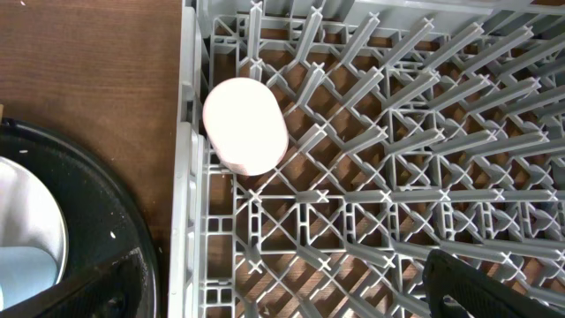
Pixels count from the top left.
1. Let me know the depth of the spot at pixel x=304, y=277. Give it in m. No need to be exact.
0.30 meters
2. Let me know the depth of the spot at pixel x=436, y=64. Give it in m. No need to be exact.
0.34 meters
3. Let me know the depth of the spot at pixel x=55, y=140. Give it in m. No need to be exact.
0.27 meters
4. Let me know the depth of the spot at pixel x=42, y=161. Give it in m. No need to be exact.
0.29 meters
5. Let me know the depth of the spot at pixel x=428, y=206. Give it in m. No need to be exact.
0.32 meters
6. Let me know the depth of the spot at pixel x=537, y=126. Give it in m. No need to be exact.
0.35 meters
